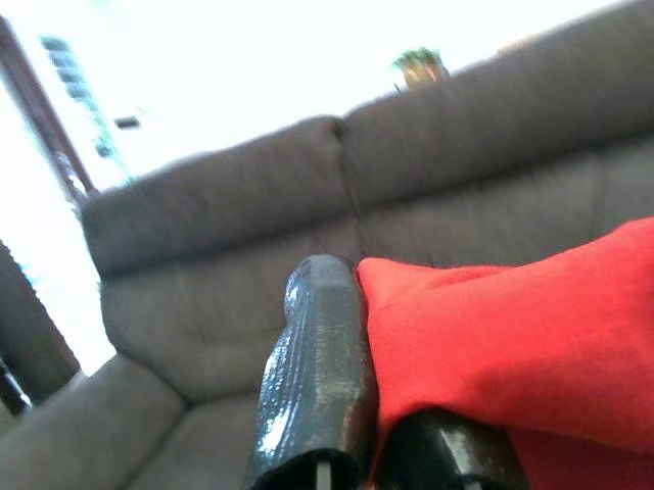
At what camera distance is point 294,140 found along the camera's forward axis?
2.681 feet

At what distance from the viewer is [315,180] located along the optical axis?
2.651ft

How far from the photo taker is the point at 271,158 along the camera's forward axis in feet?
2.691

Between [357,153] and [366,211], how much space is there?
113mm

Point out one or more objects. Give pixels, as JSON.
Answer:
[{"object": "red cloth", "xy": [511, 326]}]

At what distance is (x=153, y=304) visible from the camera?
2.992 ft

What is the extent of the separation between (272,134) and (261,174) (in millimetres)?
90

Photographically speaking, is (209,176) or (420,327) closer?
(420,327)

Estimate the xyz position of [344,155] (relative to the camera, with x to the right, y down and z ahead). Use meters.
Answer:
(0.031, -0.170, 0.796)

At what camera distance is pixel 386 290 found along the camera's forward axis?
7.5cm

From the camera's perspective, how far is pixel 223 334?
0.860 m

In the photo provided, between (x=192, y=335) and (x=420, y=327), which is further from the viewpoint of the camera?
(x=192, y=335)

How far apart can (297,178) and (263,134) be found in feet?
0.432

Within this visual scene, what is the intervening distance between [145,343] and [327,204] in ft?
1.680

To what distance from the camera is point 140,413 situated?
834 mm

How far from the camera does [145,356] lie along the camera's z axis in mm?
919

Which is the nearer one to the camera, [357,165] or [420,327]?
[420,327]

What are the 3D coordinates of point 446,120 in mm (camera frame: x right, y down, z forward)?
(201, -211, 707)
